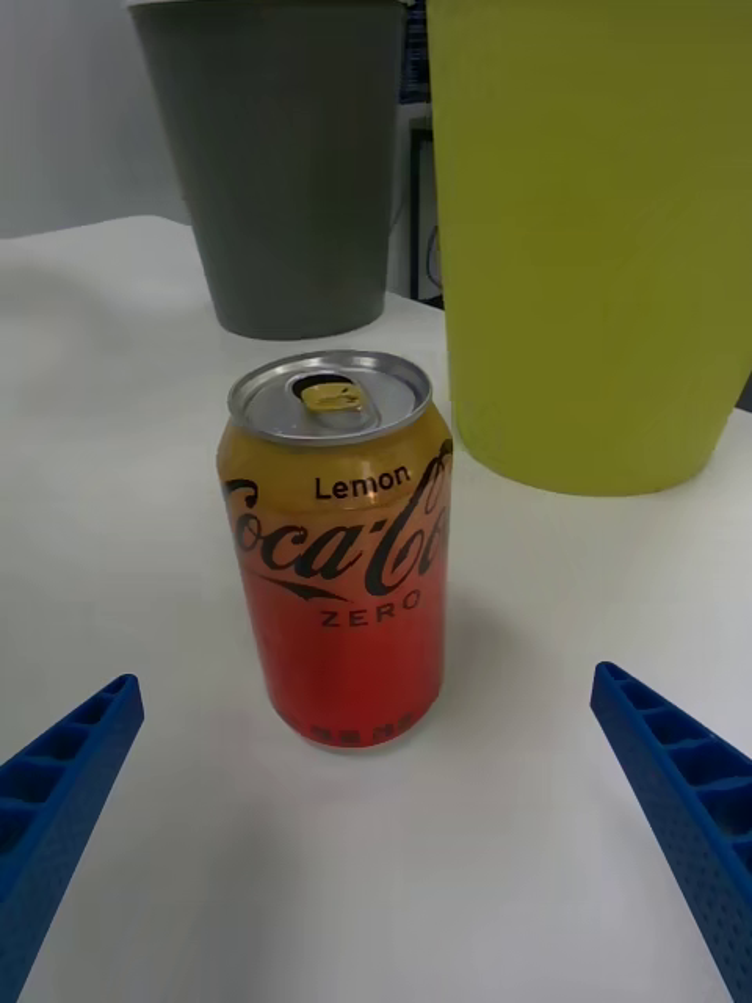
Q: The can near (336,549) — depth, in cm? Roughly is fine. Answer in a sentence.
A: The z-distance from the camera to the can near (336,549) is 16 centimeters.
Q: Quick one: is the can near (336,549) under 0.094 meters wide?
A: Yes.
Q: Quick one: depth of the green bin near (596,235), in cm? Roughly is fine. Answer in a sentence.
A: The z-distance from the camera to the green bin near (596,235) is 25 centimeters.
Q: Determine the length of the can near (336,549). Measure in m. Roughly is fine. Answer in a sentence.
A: Measured end to end, the can near (336,549) is approximately 0.13 meters.
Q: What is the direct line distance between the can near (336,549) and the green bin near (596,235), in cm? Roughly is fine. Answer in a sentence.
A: The direct distance between the can near (336,549) and the green bin near (596,235) works out to 18 centimeters.
